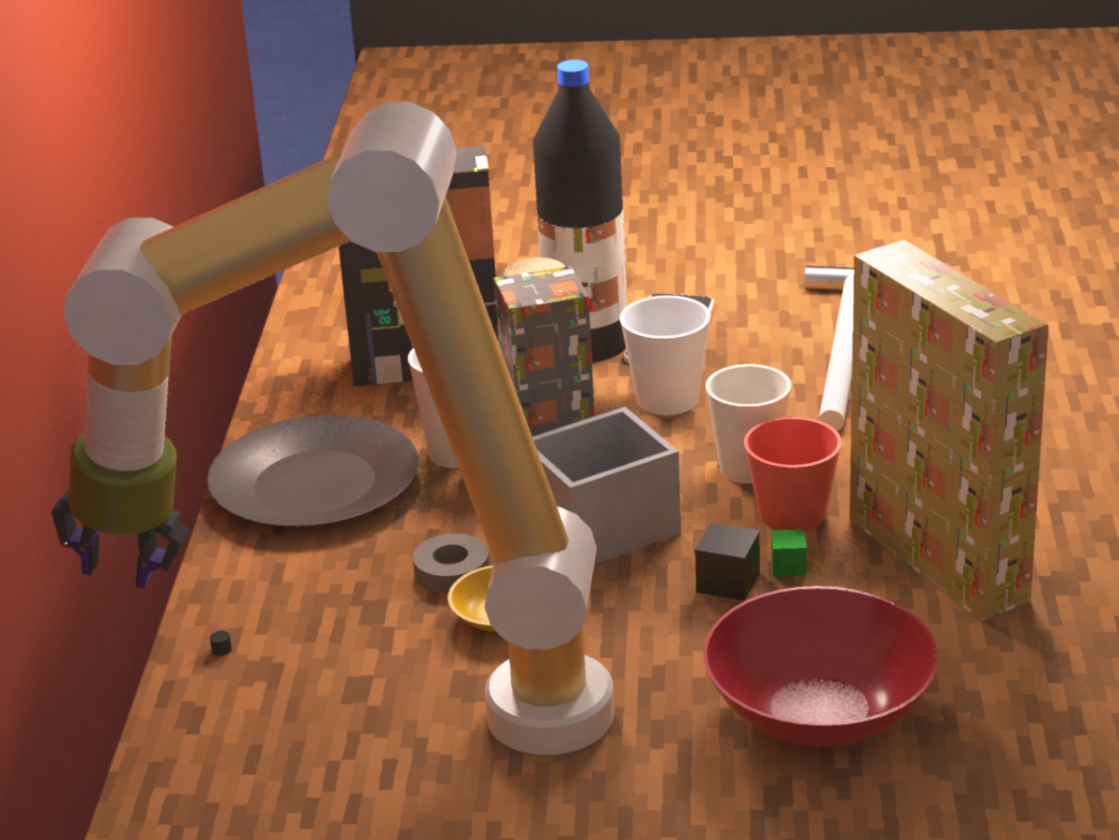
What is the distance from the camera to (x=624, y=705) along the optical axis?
1.878 m

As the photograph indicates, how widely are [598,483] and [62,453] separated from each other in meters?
0.600

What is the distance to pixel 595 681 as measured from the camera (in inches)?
72.82

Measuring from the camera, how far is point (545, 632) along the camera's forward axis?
1.772 metres

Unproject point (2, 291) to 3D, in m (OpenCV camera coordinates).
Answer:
(-0.514, -0.118, 2.115)

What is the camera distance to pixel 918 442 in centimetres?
195.8

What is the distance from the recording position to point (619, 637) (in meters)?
1.961

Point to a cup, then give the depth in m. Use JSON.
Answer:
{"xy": [793, 470], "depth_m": 2.040}

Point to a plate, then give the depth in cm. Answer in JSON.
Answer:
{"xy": [312, 469], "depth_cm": 221.6}

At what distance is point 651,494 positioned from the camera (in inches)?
80.97

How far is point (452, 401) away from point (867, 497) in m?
0.518

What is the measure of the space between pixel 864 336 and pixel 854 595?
0.234 m

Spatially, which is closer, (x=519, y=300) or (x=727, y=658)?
(x=727, y=658)

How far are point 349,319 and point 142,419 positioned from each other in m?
0.618

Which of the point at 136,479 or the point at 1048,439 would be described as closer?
the point at 136,479

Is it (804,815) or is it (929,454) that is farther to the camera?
(929,454)

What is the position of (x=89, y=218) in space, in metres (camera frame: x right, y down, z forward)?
(-0.494, -0.211, 2.411)

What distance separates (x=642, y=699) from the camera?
188.4 centimetres

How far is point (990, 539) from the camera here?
1914 millimetres
